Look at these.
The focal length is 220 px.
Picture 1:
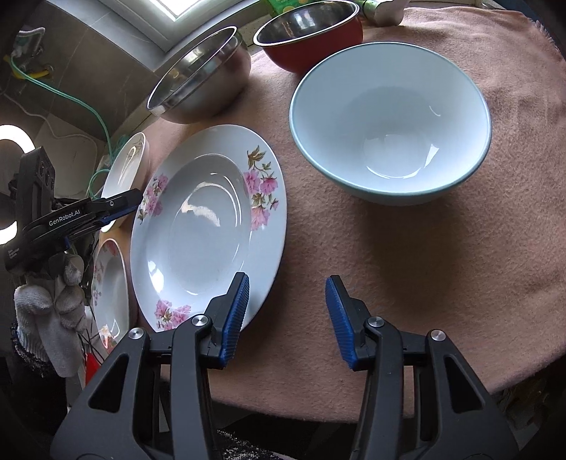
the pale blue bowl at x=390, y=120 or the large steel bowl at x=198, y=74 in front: pale blue bowl
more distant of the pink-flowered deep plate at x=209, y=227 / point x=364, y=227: pink-flowered deep plate at x=209, y=227
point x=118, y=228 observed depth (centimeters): 29
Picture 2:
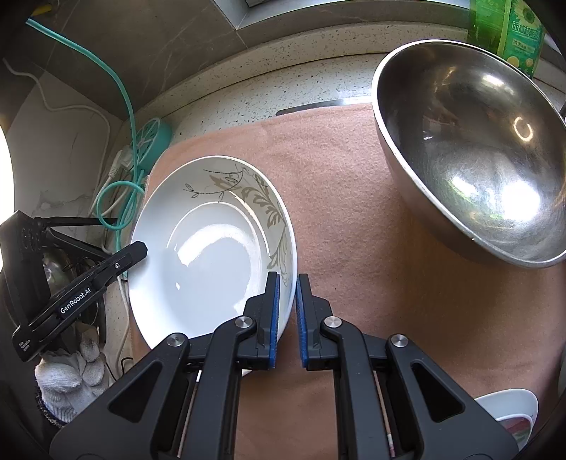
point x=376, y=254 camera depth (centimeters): 12
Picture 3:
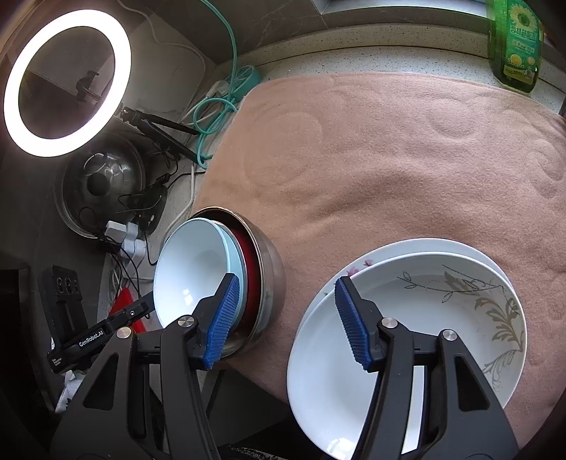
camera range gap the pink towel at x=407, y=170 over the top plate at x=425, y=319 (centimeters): 5
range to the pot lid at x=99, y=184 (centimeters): 41
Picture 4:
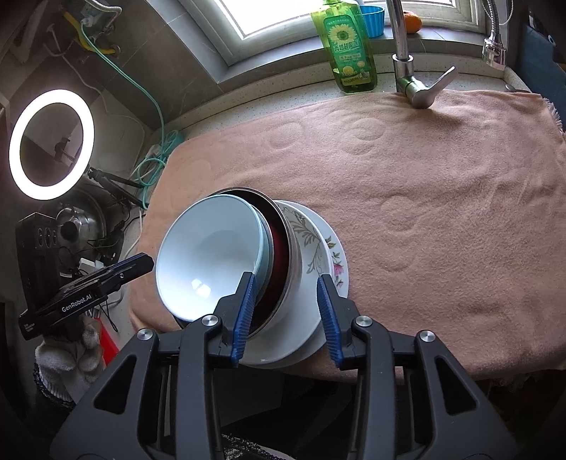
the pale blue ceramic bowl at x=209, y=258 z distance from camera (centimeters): 19
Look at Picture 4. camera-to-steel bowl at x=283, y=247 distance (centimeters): 16
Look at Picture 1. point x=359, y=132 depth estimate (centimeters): 13
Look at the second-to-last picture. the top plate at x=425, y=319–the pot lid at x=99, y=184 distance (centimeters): 67
